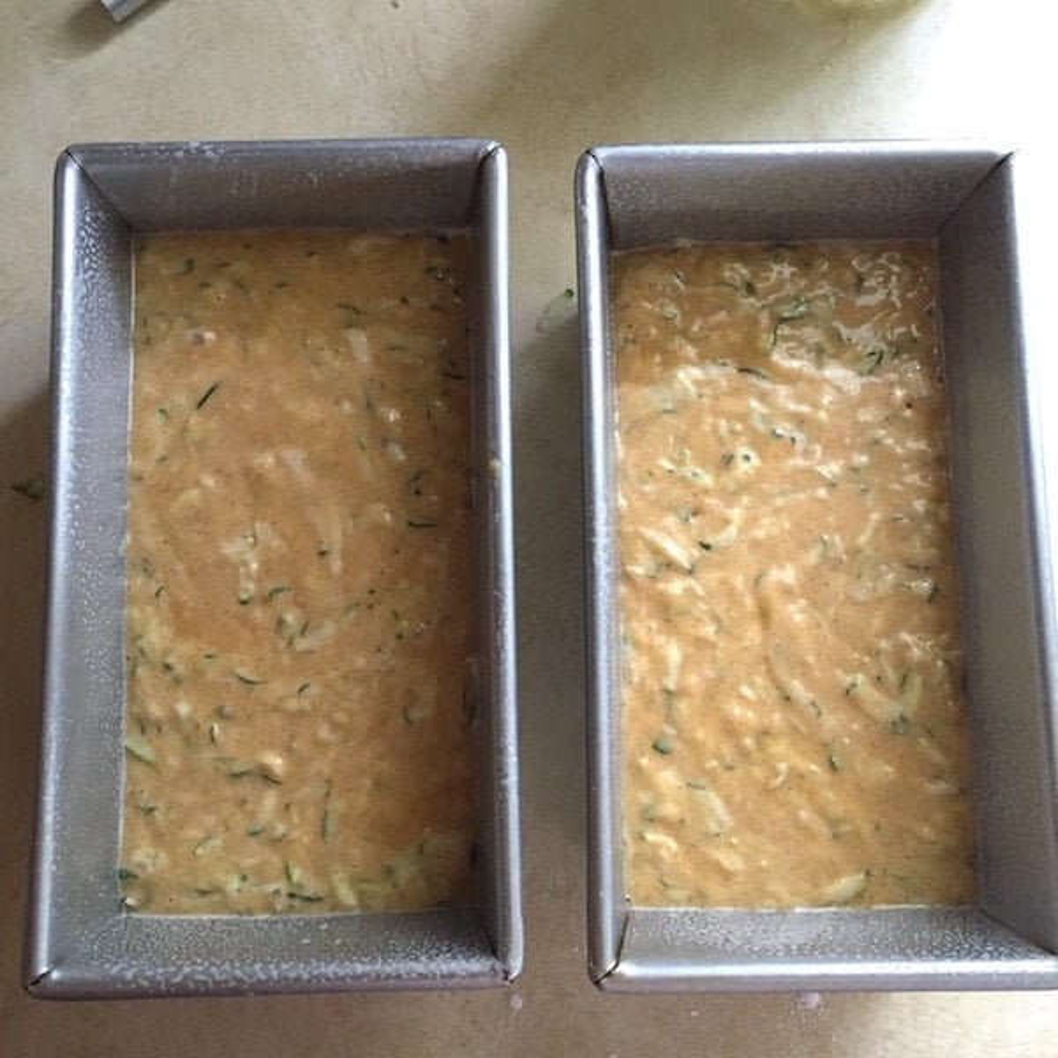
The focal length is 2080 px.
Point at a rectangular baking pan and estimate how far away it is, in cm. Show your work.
Position in the image: (96, 570)
Opposite edges: (237, 986), (258, 147)
Size in the image = √((258 − 237)² + (986 − 147)²) = 839 px
True size ≈ 23.9 cm
Depth = focal length × true size / size in the image = 2080 × 23.9 / 839 = 59.3 cm
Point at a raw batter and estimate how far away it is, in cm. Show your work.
Position in the image: (787, 582)
Opposite edges: (771, 249), (803, 905)
Size in the image = √((803 − 771)² + (905 − 249)²) = 657 px
True size ≈ 19.2 cm
Depth = focal length × true size / size in the image = 2080 × 19.2 / 657 = 60.8 cm
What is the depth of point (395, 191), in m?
0.605
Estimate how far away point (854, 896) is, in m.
0.603
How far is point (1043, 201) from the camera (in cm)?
66.1
